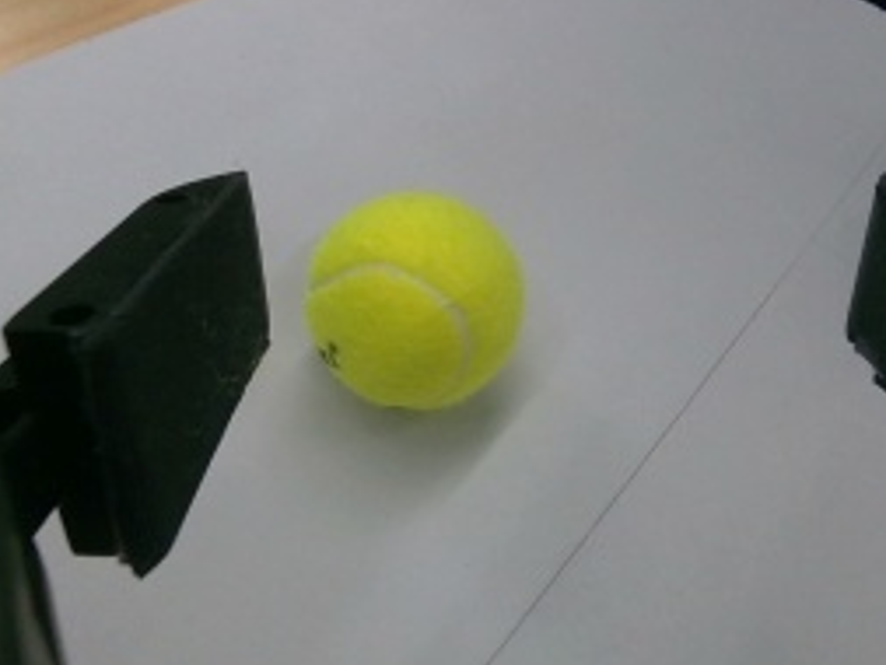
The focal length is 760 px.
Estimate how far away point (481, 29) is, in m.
0.405
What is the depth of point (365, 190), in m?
0.308
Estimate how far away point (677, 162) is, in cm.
35.9
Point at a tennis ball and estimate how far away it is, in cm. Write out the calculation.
Position in the image: (414, 271)
Opposite edges: (306, 301), (523, 301)
Apparent span = 523 - 306 = 217 px
True span: about 6.3 cm
Depth = focal length * true span / apparent span = 760 * 6.3 / 217 = 22.1 cm
